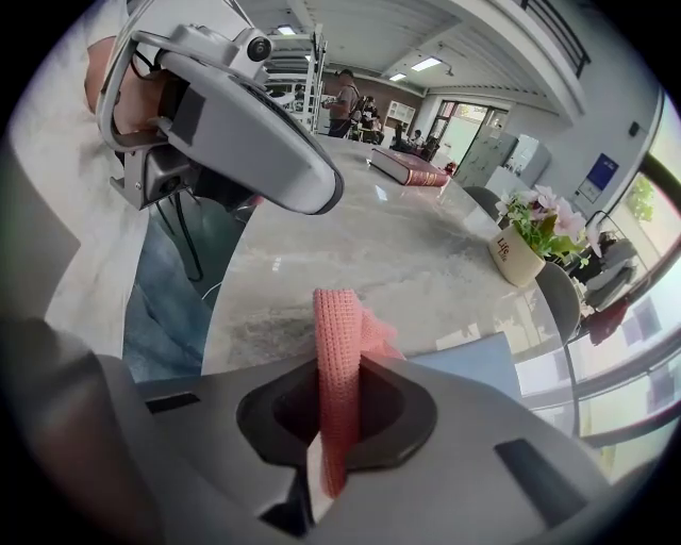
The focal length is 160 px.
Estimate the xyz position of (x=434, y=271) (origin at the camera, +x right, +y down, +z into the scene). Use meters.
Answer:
(0.127, 0.001, 0.205)

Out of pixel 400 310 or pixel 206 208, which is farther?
pixel 206 208

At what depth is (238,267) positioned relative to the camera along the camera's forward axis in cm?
15.3

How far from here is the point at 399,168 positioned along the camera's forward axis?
1.193 ft

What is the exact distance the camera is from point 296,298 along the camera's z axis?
0.481 ft

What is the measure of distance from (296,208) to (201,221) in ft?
6.322

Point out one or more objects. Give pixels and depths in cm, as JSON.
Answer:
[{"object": "pink cloth", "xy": [338, 350], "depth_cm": 7.3}]

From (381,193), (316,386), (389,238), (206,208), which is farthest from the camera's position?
(206,208)

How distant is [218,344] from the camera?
10.7 centimetres

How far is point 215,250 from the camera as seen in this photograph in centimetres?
114.2

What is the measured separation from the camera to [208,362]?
0.096 meters

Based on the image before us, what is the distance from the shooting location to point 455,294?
0.619ft

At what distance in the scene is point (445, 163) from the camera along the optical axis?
342.4 centimetres

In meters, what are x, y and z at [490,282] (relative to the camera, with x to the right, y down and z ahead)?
(0.255, 0.020, 0.221)

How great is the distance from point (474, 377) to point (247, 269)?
0.258 metres

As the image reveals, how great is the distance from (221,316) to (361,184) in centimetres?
34.0

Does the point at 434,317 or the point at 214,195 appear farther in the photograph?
the point at 434,317

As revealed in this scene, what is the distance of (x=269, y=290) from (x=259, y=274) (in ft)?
0.076
